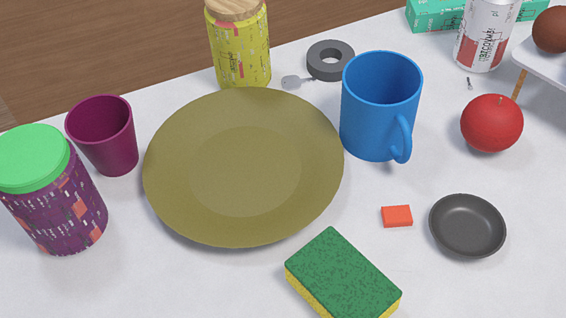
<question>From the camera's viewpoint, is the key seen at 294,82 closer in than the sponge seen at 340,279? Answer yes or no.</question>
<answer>No</answer>
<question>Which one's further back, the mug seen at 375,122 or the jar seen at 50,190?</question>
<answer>Ranking the mug seen at 375,122 and the jar seen at 50,190 by depth, the farther comes out as the mug.</answer>
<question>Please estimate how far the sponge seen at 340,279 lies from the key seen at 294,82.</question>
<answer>The Euclidean distance from the sponge seen at 340,279 to the key seen at 294,82 measures 31.8 cm.</answer>
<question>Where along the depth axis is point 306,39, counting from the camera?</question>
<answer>In this image, the depth of point 306,39 is roughly 83.0 cm.</answer>
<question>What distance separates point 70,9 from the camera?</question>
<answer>The range from the camera to point 70,9 is 96.8 cm.</answer>
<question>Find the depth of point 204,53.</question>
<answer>In camera coordinates, point 204,53 has a depth of 116.0 cm.</answer>
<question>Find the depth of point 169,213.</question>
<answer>By my estimate, point 169,213 is 62.9 cm from the camera.</answer>
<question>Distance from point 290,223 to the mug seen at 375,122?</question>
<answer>The actual distance between the mug seen at 375,122 and point 290,223 is close to 14.9 cm.</answer>
